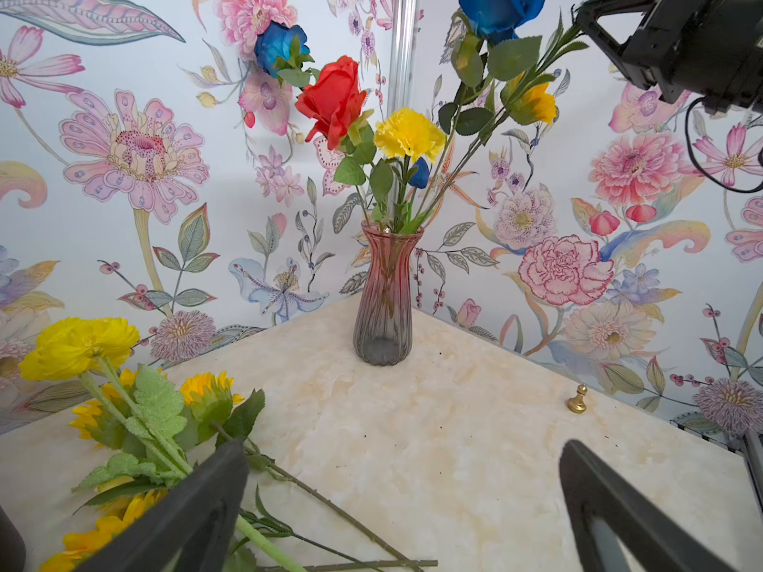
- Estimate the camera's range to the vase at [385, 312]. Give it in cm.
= 51.0
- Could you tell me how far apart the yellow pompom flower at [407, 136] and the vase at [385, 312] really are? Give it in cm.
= 26.0
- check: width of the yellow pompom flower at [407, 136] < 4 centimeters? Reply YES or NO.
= NO
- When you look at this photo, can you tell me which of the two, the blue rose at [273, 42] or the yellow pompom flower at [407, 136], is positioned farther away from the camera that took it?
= blue rose
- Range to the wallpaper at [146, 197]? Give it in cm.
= 42.4
